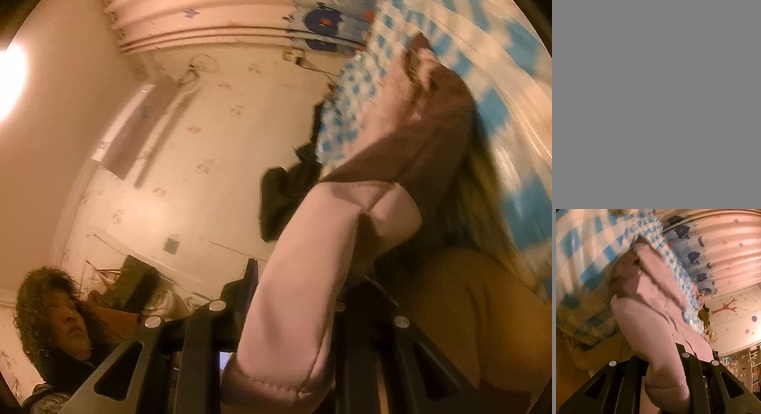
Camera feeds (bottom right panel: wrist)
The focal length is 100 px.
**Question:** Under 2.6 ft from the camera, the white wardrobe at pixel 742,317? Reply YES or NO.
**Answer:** NO

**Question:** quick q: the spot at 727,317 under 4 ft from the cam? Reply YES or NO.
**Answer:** NO

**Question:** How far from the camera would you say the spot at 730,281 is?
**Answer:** about 4.8 ft

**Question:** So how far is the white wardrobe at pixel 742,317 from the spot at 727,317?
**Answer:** about 1.2 ft

